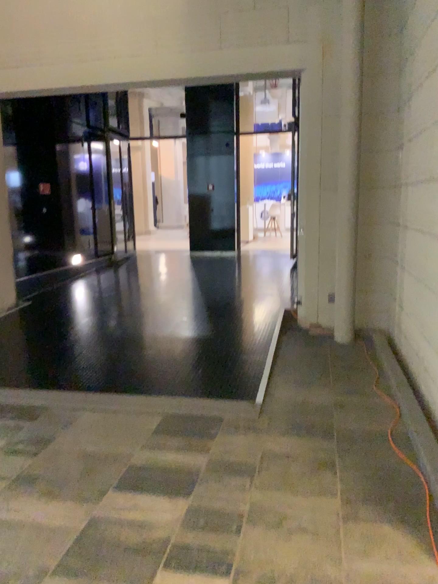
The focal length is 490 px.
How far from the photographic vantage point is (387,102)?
15.2 ft

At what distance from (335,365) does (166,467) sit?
7.25 feet

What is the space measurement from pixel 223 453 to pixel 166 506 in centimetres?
57

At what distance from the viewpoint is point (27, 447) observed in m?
3.07

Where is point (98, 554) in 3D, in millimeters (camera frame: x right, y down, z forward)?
(-512, 1147, 2084)

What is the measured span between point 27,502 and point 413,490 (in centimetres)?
205

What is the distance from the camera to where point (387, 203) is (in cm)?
491

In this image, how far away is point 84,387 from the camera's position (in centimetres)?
407

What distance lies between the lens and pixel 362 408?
3.62 metres

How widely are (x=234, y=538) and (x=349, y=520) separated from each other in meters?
0.58

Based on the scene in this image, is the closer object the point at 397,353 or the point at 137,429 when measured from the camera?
the point at 137,429

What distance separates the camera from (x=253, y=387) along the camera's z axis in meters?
3.73

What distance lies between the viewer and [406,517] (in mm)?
2410

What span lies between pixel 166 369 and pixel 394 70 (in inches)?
132

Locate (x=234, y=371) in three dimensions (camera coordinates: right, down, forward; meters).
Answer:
(0.14, 0.71, 4.02)

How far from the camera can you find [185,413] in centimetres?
349

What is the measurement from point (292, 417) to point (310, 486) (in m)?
0.83

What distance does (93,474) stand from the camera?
271 cm

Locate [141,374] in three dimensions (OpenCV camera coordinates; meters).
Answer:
(-0.65, 0.75, 4.11)
